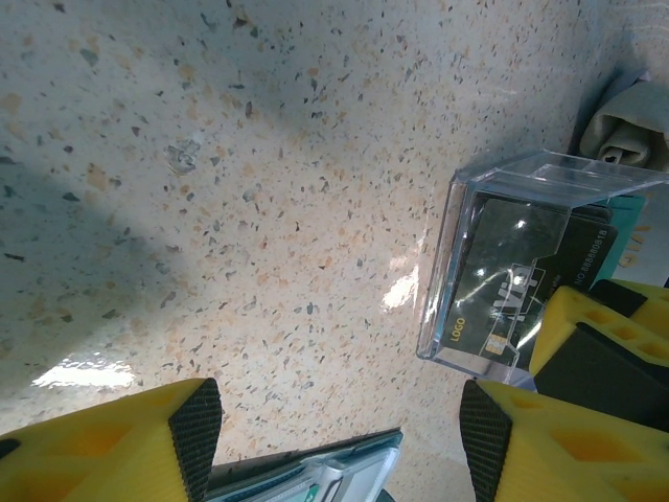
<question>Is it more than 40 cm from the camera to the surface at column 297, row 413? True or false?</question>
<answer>False</answer>
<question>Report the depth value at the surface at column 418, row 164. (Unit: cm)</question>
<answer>15.8 cm</answer>
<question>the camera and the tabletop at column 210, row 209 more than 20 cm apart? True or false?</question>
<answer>False</answer>
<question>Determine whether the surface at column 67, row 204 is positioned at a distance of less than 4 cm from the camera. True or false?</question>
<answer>False</answer>
